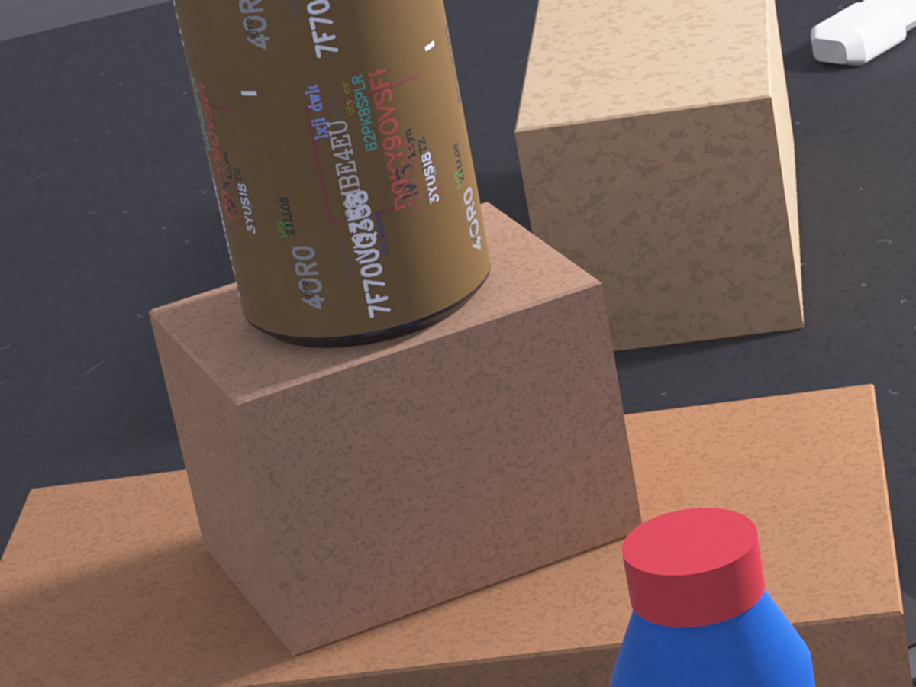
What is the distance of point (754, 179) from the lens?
0.98m

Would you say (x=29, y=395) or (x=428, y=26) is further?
(x=29, y=395)

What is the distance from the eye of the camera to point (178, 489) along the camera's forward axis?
86.8 cm

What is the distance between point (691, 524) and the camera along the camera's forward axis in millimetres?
659

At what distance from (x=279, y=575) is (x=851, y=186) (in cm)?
41.5

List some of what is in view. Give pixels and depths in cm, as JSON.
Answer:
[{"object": "box", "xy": [403, 446], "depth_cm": 75.9}]

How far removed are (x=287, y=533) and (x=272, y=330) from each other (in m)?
0.05

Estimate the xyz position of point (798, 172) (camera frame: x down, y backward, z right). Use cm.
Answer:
(-6.5, -112.8, 12.9)

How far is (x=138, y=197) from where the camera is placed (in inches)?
48.34

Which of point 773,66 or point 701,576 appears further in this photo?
point 773,66

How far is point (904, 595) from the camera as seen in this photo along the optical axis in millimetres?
807

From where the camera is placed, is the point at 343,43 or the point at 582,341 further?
the point at 582,341

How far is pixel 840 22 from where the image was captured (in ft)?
4.02

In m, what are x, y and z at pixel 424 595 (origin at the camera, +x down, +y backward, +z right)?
(0.065, -0.775, -0.009)

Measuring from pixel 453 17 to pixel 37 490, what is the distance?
1.766 ft

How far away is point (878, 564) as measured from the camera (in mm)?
758

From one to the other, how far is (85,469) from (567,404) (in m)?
0.27

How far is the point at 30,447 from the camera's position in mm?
1022
